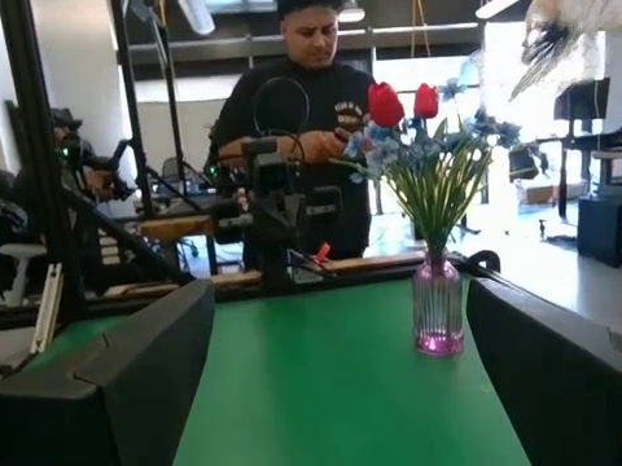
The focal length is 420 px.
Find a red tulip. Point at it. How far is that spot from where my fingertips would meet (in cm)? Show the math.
Where the fingertips would meet: pixel (353, 300), depth ≈ 10.9 cm
Red tulip: pixel (386, 111), depth ≈ 45.5 cm
Forward = object depth - fingertip depth = 45.5 - 10.9 = 34.6 cm
Right of the fingertips ≈ 7.0 cm
Down from the fingertips ≈ -14.5 cm
Distance = √(forward² + right² + down²) = √(34.6² + 7.0² + (-14.5)²) = 38.2 cm
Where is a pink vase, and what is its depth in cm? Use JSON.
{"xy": [436, 282], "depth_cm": 50.6}
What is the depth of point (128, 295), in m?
0.780
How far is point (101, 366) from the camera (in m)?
0.062
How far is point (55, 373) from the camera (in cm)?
6.0
